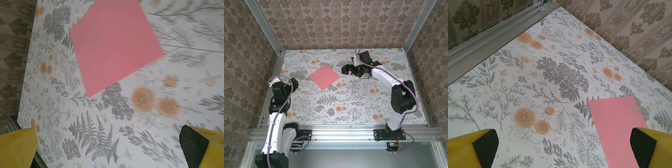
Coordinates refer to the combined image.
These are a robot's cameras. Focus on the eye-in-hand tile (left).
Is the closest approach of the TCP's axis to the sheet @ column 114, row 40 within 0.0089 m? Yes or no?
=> No.
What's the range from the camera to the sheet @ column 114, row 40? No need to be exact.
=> 0.29 m.
